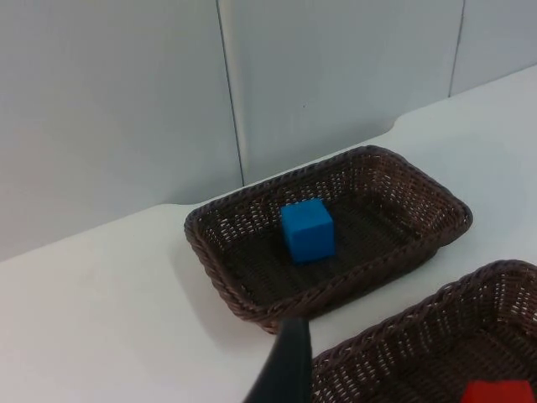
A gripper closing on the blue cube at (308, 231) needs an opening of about 58mm.
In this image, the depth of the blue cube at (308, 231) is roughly 571mm.
